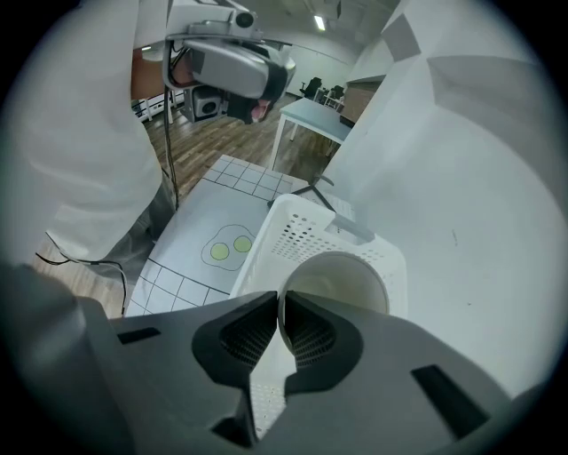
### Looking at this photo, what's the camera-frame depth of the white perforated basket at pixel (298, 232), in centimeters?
The white perforated basket at pixel (298, 232) has a depth from the camera of 23.3 cm.

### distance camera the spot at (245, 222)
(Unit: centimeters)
From where the picture was taken, the spot at (245, 222) is about 37.2 cm away.

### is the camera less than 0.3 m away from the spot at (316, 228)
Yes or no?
Yes

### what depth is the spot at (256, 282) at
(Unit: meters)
The estimated depth of the spot at (256, 282) from the camera is 0.305 m.

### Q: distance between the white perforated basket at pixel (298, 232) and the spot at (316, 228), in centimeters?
Measured in 3D, the distance from the white perforated basket at pixel (298, 232) to the spot at (316, 228) is 3.4 cm.

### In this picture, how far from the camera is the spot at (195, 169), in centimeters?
The camera sees the spot at (195, 169) at a depth of 135.2 cm.

